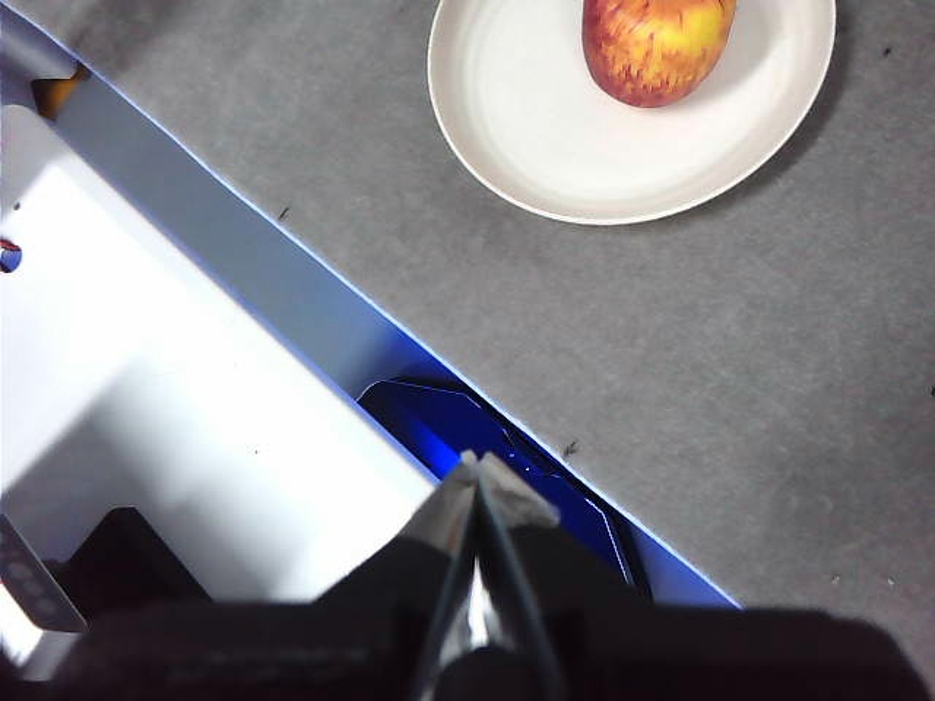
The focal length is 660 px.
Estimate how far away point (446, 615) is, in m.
0.090
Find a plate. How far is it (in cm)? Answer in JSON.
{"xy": [566, 152], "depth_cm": 35.9}
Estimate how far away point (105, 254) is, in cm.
44.0
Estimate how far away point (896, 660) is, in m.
0.054
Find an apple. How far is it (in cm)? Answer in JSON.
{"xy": [650, 50], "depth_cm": 29.4}
